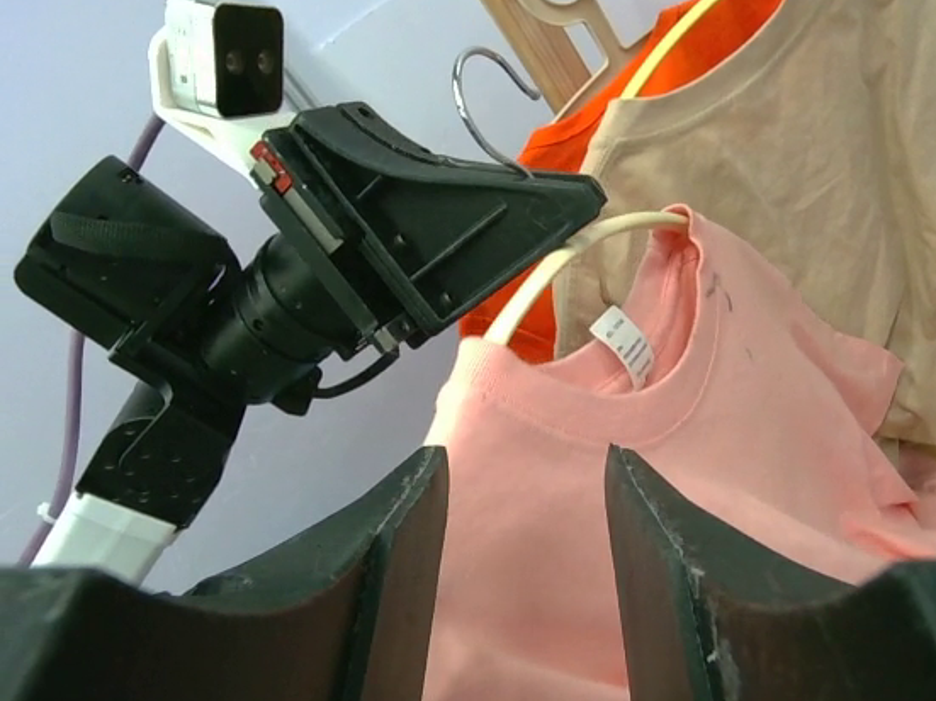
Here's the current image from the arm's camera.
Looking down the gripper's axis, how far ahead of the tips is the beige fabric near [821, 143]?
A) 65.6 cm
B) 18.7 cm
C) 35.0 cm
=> C
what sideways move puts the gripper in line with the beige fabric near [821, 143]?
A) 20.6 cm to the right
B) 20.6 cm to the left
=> A
